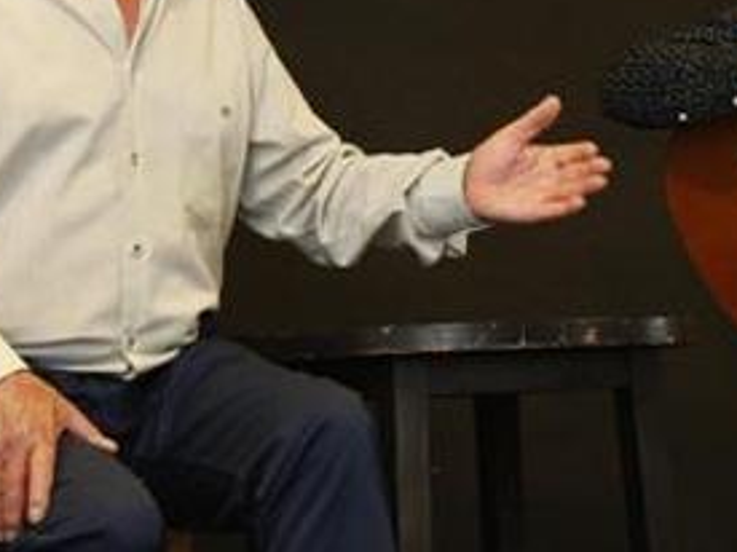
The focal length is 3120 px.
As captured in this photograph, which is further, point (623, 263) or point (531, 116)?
point (623, 263)

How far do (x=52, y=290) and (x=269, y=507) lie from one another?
357mm

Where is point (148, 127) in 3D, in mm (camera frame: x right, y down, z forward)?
(-245, -166, 3496)

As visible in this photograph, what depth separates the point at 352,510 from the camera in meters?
3.25

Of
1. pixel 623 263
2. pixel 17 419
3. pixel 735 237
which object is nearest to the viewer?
pixel 17 419

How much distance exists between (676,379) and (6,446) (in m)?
2.25

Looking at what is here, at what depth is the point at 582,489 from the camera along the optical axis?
507cm

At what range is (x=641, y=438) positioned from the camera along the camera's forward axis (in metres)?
3.79

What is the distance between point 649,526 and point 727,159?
61 cm

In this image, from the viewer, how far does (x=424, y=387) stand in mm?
3671

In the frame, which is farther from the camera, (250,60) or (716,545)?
(716,545)

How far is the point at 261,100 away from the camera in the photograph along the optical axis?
370cm

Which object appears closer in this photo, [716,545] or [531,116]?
[531,116]

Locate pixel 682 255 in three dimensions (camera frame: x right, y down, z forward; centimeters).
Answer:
(53, -3, 524)

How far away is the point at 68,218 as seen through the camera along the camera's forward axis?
11.2 ft

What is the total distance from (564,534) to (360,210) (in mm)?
1509

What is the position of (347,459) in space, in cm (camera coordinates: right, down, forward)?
(-2, 19, 326)

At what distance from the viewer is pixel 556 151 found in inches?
138

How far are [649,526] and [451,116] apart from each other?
1321 millimetres

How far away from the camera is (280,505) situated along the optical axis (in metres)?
3.27

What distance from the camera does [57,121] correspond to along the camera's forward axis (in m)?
3.42

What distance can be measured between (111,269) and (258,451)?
288mm

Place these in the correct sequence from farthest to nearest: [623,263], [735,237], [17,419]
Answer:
[623,263]
[735,237]
[17,419]
